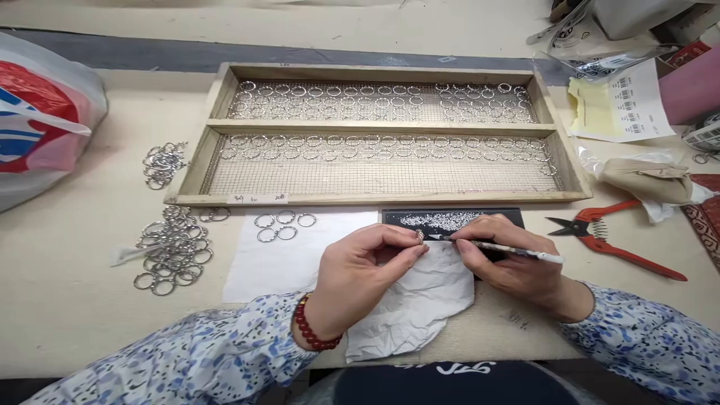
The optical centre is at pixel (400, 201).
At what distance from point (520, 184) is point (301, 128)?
1.007 ft

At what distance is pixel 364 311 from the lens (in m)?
0.136

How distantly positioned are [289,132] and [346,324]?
291 millimetres

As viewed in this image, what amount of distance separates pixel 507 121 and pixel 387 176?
220 millimetres

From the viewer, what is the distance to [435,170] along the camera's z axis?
0.238 metres

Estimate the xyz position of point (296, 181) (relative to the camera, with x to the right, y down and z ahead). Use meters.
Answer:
(-0.131, -0.033, 0.223)

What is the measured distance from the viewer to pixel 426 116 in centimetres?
26.4

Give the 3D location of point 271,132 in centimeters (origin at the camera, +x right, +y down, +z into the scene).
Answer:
(-17.7, -12.3, 24.2)

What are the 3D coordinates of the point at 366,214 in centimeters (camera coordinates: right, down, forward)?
(-4.2, 2.2, 21.7)

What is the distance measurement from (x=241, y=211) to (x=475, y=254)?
26.7 cm

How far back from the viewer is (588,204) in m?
0.243

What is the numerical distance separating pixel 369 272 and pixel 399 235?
1.83 inches

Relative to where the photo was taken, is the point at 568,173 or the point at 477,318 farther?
the point at 568,173

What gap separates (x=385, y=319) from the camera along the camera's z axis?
179mm

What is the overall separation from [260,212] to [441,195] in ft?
0.715

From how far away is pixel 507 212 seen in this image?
229 mm

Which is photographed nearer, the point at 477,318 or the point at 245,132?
the point at 477,318

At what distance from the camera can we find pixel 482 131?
24.4 centimetres

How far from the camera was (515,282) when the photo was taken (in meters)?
0.145

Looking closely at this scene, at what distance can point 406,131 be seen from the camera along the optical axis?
239 mm
